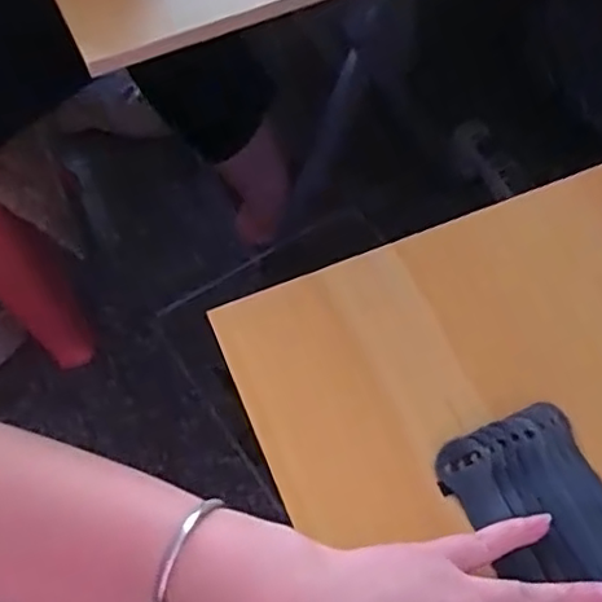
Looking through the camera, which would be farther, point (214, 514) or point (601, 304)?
point (601, 304)

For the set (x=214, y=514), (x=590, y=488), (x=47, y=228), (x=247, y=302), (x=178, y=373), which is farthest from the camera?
(x=178, y=373)

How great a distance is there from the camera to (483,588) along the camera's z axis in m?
0.312

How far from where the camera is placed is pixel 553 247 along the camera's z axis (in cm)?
45.1

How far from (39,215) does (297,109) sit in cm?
34.2

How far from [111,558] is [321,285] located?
0.202m

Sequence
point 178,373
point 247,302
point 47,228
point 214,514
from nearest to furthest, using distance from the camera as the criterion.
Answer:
point 214,514
point 247,302
point 47,228
point 178,373

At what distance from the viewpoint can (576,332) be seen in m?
0.451

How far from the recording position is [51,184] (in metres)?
0.803

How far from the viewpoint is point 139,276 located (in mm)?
1072

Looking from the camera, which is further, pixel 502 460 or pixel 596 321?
pixel 596 321

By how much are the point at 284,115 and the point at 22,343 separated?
47.3 centimetres

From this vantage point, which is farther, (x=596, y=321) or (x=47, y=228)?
(x=47, y=228)

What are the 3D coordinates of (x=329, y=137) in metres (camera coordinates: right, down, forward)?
(0.040, -0.214, 0.971)

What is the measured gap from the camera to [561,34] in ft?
3.520

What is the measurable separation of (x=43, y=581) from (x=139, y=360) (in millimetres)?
622

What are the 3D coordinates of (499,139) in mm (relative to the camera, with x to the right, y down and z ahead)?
(324, -262, 1173)

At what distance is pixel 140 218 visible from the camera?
1026 mm

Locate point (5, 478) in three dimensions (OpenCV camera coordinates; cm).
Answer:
(-12.9, 7.9, 32.5)

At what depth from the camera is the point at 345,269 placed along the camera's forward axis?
451 millimetres

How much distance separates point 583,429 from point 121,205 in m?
0.736

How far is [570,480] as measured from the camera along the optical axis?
362mm

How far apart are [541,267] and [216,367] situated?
0.567m
